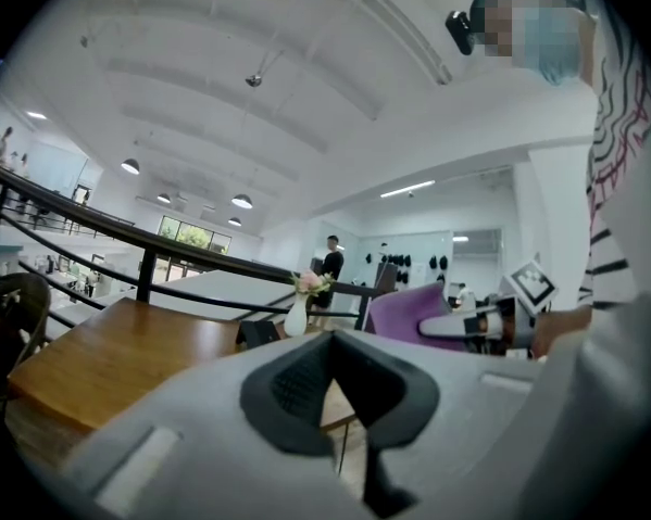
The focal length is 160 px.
What is the depth value of the cloth located at <411, 311>? No need to be exact. Reply in plain English.

Close to 0.2 m.

Please report the distance between the lens and the telephone located at <259, 331>. No need to be exact. Reply in plain English.

It's 0.6 m away.

What is the depth value of point <411, 256>? No need to be exact. Reply in plain English.

Close to 3.8 m.

What depth does the camera see point <309, 125> at? No need to be exact. Reply in plain English.

I'd estimate 2.8 m.

Say how far the telephone located at <259, 331> is from point <411, 256>. No need to be exact. Reply in plain English.

The distance is about 4.0 m.

